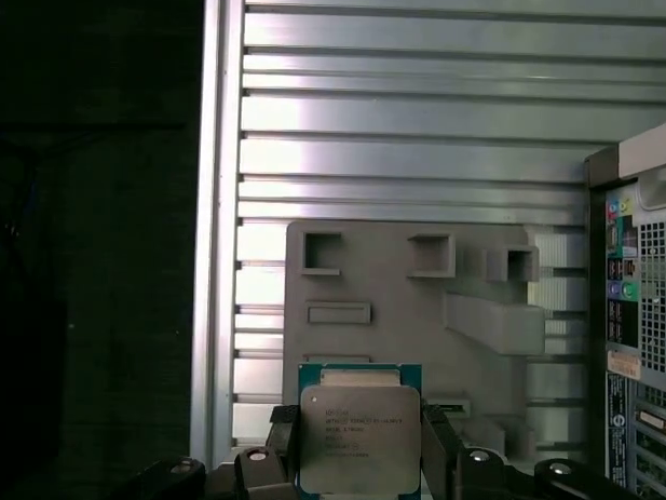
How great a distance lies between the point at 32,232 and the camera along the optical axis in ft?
3.952

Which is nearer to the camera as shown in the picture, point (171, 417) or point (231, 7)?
point (231, 7)

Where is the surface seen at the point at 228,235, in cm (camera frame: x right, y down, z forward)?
(-9.5, -1.3, 39.0)

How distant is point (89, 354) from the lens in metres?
1.192

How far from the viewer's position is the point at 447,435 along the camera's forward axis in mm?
130

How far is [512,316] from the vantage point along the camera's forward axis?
244 millimetres

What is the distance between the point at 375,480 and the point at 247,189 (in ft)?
0.966

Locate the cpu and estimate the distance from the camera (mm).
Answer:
(358, 428), 148 mm

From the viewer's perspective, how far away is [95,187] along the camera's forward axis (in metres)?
1.214

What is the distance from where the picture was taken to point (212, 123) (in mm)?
392

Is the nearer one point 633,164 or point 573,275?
point 633,164

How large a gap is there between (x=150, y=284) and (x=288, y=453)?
1194 mm

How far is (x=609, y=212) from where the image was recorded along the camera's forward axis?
37.2 cm

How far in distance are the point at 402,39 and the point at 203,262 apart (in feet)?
0.907

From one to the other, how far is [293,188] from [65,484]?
126.8 centimetres

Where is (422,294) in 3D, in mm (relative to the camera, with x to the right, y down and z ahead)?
(80, 40, 383)

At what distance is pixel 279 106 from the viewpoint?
396 mm

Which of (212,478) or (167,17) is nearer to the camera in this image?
(212,478)
